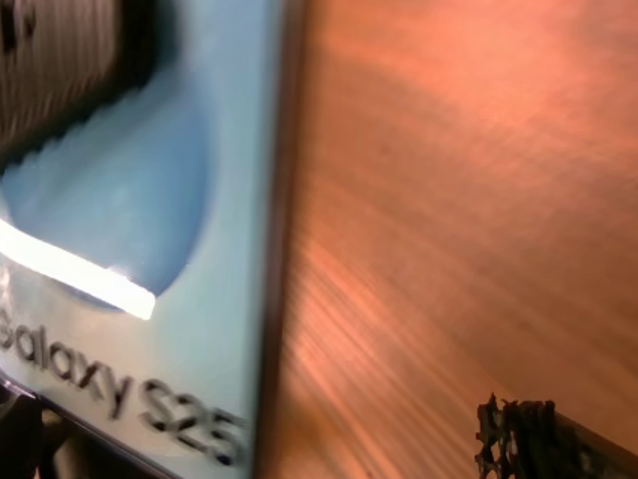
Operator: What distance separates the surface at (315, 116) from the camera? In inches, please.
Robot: About 15.4 inches
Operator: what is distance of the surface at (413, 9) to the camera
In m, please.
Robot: About 0.333 metres
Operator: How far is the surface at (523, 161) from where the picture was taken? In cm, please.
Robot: About 27.5 centimetres
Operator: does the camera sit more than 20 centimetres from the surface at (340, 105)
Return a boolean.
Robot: True
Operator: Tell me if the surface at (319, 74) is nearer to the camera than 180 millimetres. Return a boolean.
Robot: False
